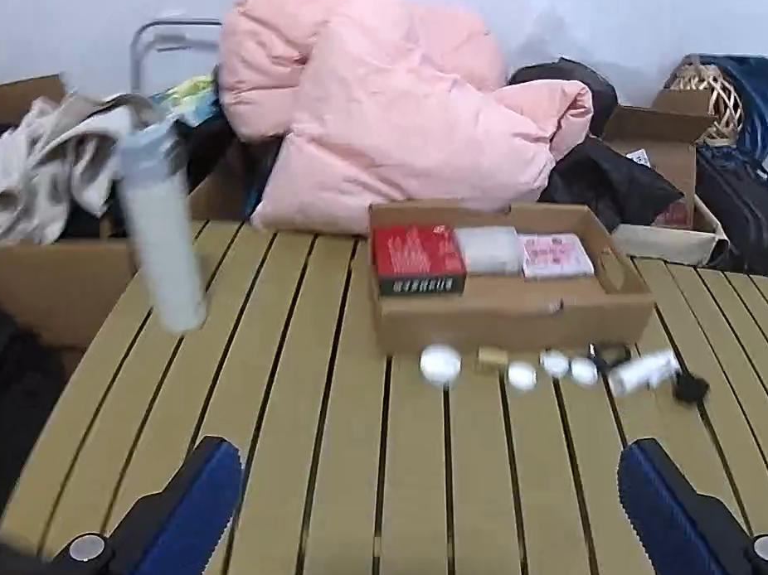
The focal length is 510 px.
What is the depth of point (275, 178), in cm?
64.6
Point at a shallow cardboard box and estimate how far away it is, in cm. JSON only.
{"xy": [608, 307], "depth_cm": 52.6}
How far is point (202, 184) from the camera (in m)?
0.772
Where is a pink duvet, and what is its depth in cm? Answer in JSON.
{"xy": [391, 101], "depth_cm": 60.9}
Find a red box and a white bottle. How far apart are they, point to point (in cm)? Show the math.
Red box: pixel (415, 258), depth ≈ 60.5 cm
White bottle: pixel (152, 184), depth ≈ 40.9 cm
Difference across the image ≈ 24.2 cm
Depth difference = 60.5 - 40.9 = 19.6 cm
Straight-line distance = sqrt(difference across the image^2 + depth difference^2) = sqrt(24.2^2 + 19.6^2) = 31.1 cm
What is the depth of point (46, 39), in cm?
89.2
